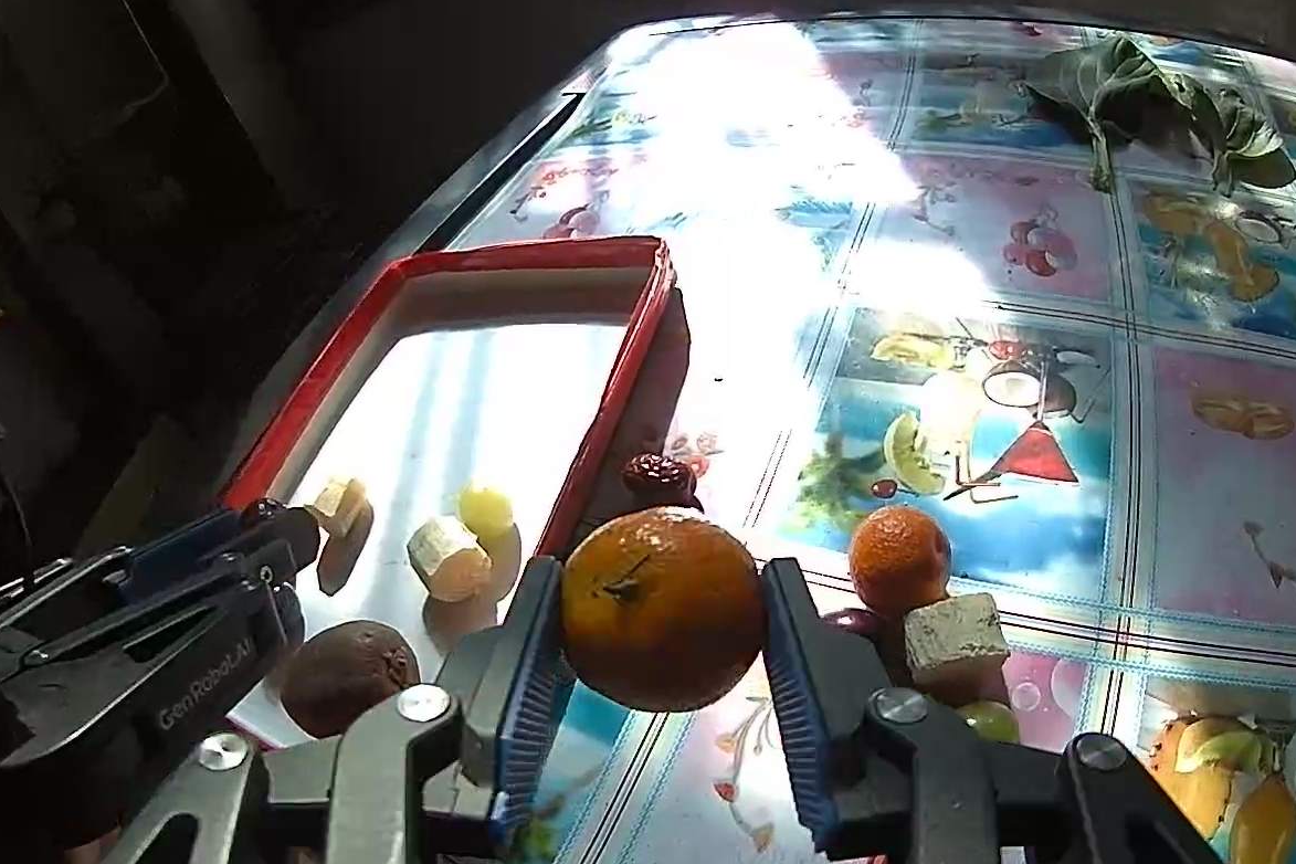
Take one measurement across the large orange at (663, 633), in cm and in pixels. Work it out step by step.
True span ~ 3.5 cm
Endpoints: (663, 508), (663, 712)
Span in pixels = 712 - 508 = 204 px
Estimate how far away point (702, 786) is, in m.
0.192
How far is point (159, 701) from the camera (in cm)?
8.8
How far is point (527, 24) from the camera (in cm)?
138.1
